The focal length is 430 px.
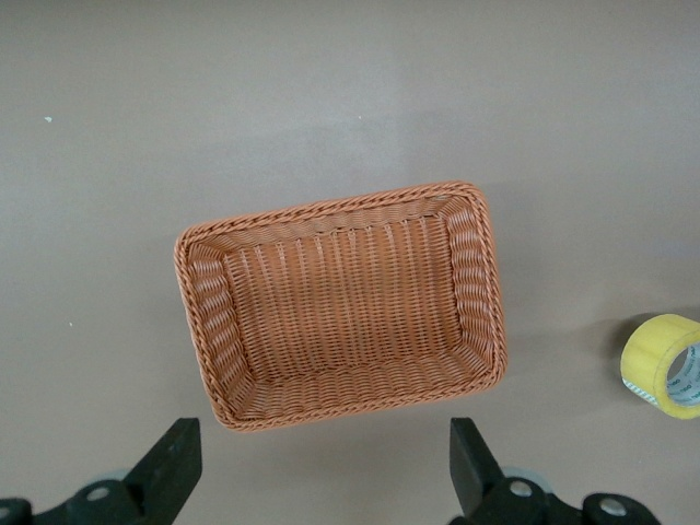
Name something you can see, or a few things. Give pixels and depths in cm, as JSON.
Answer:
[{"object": "tape", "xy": [664, 364], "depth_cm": 45.0}]

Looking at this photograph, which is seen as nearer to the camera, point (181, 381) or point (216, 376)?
point (216, 376)

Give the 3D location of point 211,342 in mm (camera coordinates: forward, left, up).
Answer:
(453, 152, -81)

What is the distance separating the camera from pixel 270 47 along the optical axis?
44.7cm

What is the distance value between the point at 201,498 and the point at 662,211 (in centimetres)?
66.4

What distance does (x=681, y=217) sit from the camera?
49.8 cm

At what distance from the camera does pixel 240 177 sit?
1.544ft

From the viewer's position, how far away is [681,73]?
1.531 feet

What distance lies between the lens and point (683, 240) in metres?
0.503

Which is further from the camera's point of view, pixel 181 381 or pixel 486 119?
pixel 181 381

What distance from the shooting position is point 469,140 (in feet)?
1.548

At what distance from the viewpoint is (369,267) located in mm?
488

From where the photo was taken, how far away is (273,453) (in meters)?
0.524

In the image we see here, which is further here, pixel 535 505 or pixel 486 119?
pixel 486 119

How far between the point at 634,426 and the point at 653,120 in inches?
14.89

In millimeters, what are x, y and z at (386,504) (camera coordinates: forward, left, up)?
(543, -43, -306)

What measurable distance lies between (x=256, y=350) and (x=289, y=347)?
39mm

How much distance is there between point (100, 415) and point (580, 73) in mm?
689
